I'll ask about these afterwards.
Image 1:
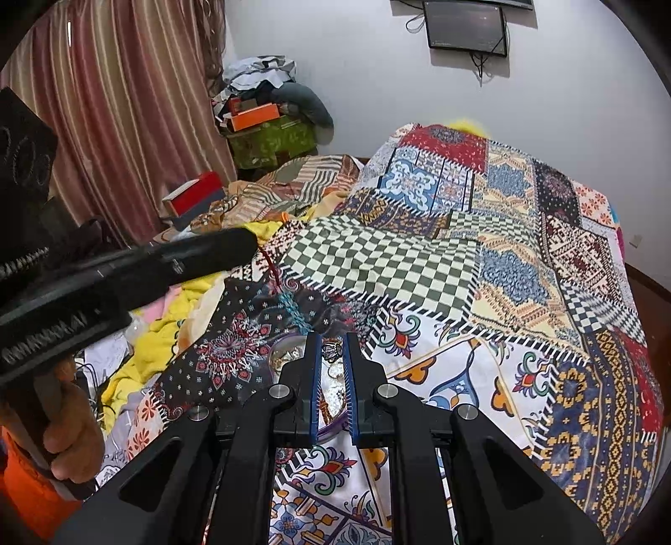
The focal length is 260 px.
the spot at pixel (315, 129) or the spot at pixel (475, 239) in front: spot at pixel (475, 239)
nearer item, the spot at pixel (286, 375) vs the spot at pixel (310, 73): spot at pixel (286, 375)
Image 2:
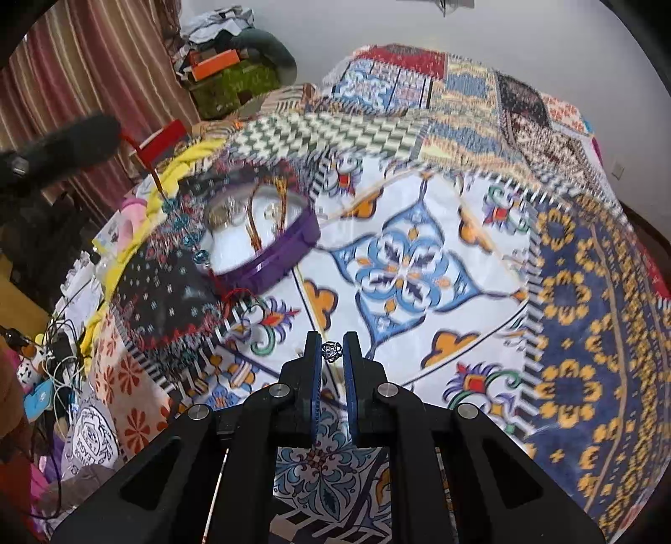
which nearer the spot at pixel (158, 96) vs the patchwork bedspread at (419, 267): patchwork bedspread at (419, 267)
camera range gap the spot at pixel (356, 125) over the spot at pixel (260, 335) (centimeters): 9.4
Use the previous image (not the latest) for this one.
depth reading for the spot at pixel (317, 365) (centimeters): 9.3
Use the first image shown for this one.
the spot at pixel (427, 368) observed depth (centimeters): 21.5
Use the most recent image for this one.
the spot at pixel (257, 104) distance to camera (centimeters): 92.8
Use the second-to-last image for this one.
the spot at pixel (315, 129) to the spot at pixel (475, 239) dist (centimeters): 161.9
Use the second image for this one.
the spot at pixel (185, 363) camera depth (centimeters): 15.9
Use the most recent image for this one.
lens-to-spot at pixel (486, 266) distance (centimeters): 16.4
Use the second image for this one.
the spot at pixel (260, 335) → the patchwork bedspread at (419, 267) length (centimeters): 12.2
